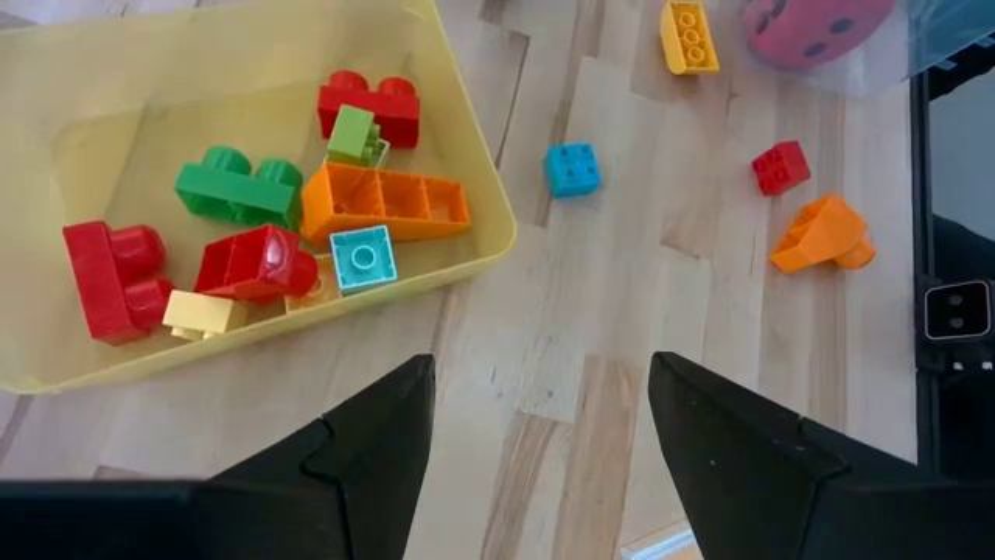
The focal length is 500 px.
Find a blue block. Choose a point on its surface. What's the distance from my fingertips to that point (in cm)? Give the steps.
Where the fingertips would meet: pixel (548, 372), depth ~ 11.0 cm
Blue block: pixel (361, 248), depth ~ 28.7 cm
Forward = object depth - fingertip depth = 28.7 - 11.0 = 17.7 cm
Right of the fingertips ~ -9.0 cm
Down from the fingertips ~ -4.0 cm
Distance = sqrt(forward**2 + right**2 + down**2) = sqrt(17.7**2 + (-9.0)**2 + (-4.0)**2) = 20.3 cm
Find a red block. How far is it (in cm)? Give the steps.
Location: (115, 255)
Edge pixels: (110, 230), (139, 337)
Apparent span = sqrt((139 - 110)**2 + (337 - 230)**2) = 111 px
Actual span ~ 6.2 cm
Distance from the camera = focal length * actual span / apparent span = 500 * 6.2 / 111 = 27.9 cm
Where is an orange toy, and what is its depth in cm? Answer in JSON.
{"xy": [827, 234], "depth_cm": 37.6}
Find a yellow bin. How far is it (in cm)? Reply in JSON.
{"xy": [136, 91], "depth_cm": 32.0}
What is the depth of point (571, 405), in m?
0.337
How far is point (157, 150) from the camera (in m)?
0.320
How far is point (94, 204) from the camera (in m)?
0.305
